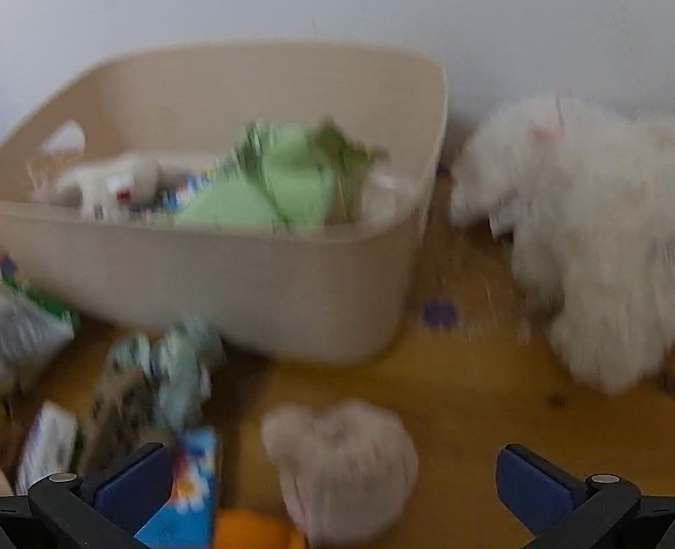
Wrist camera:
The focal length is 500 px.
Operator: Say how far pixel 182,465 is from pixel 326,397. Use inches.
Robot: 3.2 inches or so.
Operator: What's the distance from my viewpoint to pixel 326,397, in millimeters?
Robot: 253 millimeters or so.
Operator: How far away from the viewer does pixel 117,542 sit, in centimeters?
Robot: About 6.2 centimeters from the camera.
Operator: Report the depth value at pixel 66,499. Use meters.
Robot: Roughly 0.072 meters from the viewpoint.
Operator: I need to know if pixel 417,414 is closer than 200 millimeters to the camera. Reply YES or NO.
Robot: NO
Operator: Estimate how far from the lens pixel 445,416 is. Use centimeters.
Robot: Approximately 24.5 centimeters.
